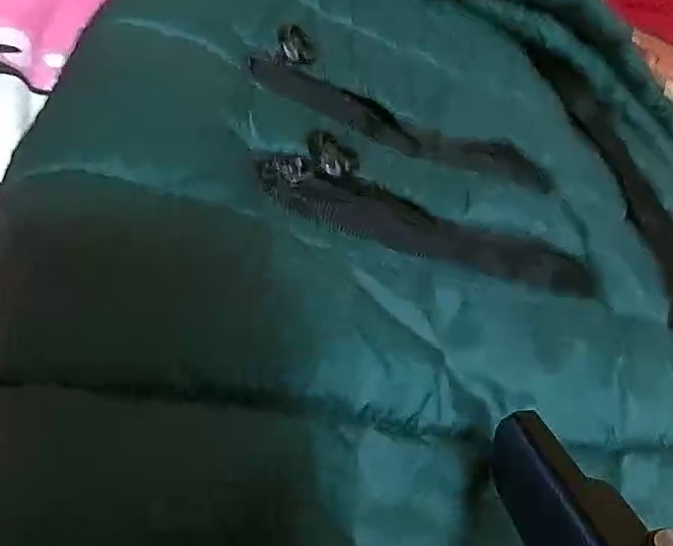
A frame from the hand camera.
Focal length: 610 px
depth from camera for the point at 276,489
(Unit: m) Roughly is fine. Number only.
0.09
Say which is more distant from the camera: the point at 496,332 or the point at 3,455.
point at 496,332
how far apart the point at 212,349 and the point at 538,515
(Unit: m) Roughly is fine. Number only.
0.06
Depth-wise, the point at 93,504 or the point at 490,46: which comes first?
point at 93,504
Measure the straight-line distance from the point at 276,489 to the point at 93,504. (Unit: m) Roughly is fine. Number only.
0.03
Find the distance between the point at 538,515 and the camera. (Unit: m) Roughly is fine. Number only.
0.10
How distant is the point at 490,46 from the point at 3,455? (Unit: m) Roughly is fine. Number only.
0.25
